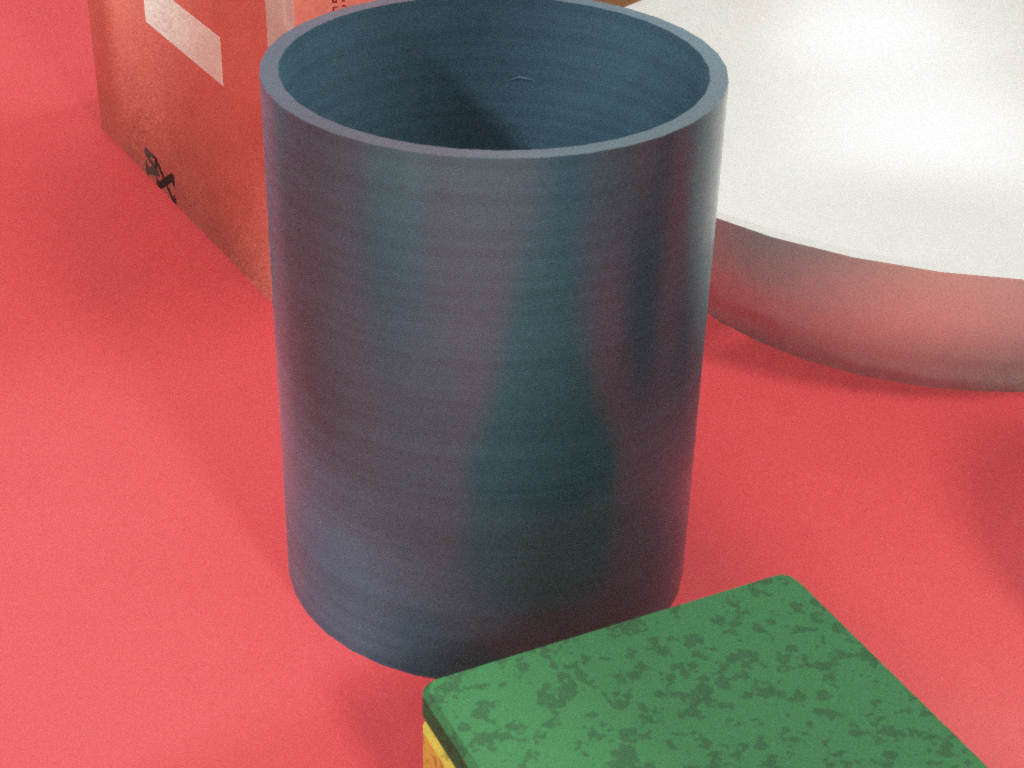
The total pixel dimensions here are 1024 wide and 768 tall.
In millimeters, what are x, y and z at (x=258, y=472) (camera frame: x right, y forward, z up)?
(-53, 350, -18)

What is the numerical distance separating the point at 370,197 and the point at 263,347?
14.9 cm

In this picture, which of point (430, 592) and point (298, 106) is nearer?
point (298, 106)

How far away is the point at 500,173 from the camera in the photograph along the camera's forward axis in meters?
0.24

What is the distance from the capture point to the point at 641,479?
0.936ft

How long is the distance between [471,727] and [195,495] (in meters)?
0.12

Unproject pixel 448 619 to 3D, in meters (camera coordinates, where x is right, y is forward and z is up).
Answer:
(-0.011, 0.288, -0.041)

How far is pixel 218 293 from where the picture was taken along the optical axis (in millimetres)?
417

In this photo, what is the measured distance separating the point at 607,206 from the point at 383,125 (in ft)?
0.24

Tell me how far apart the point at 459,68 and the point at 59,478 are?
0.12 meters

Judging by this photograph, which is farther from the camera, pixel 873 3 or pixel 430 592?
pixel 873 3

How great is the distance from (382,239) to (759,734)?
0.305 ft

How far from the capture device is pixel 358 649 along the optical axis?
0.30m

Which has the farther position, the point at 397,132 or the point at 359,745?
the point at 397,132

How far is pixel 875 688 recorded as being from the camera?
256 mm

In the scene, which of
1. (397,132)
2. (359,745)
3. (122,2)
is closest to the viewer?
(359,745)

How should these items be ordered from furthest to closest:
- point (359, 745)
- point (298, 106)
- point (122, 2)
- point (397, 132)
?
point (122, 2), point (397, 132), point (359, 745), point (298, 106)

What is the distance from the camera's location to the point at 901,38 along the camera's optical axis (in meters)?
0.48

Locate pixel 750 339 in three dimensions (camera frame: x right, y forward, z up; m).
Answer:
(0.057, 0.403, 0.011)

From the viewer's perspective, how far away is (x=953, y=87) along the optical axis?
1.571 feet

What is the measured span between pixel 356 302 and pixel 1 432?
0.13 metres

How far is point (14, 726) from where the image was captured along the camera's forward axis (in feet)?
0.93

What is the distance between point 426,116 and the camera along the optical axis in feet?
1.04
